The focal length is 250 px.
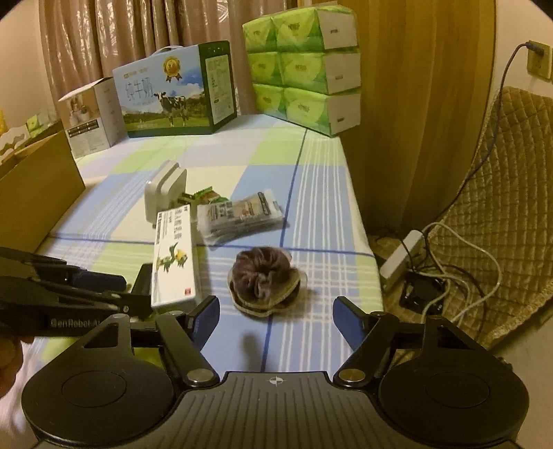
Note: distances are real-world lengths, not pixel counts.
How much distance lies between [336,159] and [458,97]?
1.545 feet

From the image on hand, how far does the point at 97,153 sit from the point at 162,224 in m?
0.494

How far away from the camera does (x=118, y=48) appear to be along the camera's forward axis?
40.49 inches

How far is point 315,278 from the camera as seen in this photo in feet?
0.744

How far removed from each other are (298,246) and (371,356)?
19.3 centimetres

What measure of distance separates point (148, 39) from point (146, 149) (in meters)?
1.130

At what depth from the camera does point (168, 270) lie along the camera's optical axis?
0.208 m

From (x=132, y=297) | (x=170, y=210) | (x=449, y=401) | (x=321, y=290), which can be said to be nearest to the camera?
(x=449, y=401)

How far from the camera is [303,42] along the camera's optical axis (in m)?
0.354

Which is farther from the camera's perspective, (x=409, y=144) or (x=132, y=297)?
(x=409, y=144)

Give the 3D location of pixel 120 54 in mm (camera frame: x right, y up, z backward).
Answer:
(-944, 1129, -1061)

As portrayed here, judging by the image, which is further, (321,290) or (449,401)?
(321,290)

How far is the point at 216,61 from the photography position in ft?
1.440

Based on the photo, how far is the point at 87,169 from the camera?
472mm

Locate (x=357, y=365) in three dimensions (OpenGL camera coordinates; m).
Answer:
(0.022, -0.034, -0.062)

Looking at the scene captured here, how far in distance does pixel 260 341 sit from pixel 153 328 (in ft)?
0.388

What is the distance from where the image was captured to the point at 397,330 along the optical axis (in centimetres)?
8.0

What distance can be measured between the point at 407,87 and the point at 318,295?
22.67 inches

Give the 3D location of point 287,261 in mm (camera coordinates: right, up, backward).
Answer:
(10, -18, -206)

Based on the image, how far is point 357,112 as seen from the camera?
0.453 m

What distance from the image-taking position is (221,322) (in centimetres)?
20.0

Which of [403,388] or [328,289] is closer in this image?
[403,388]

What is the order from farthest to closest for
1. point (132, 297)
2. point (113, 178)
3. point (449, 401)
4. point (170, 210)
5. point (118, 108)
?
point (118, 108)
point (113, 178)
point (170, 210)
point (132, 297)
point (449, 401)
